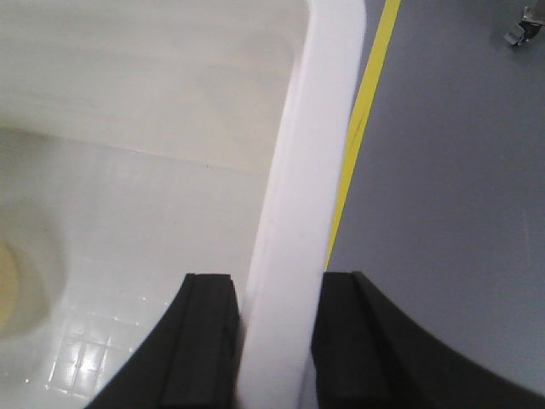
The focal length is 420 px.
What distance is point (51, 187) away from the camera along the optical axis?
1.146ft

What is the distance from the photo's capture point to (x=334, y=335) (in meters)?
0.09

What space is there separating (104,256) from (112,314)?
0.147 feet

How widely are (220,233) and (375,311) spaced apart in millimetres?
223

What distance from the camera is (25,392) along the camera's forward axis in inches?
11.69

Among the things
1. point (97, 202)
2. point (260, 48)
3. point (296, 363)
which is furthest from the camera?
point (97, 202)

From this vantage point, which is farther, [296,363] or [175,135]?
[175,135]

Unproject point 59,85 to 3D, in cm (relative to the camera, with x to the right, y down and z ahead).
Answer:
(-12.3, -6.1, 24.5)

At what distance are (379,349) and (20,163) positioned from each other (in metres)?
0.37

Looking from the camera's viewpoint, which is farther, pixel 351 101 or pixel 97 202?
pixel 97 202

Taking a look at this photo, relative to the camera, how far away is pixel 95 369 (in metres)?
0.29

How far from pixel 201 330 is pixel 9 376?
291mm

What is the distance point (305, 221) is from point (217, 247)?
0.669ft

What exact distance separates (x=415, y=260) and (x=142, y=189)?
0.94 meters

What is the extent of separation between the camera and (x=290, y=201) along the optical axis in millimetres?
110

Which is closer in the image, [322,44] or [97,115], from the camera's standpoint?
[322,44]

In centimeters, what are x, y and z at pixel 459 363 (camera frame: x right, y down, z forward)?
(3.2, 3.0, 7.3)

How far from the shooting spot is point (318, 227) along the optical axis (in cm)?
10.7

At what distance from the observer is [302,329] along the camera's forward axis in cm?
9.4

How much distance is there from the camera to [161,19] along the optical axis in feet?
0.58

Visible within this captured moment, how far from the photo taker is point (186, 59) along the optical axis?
0.19 m

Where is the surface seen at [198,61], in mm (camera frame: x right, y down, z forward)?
(-33, -59, 193)

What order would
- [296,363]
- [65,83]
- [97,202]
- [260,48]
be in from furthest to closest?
1. [97,202]
2. [65,83]
3. [260,48]
4. [296,363]
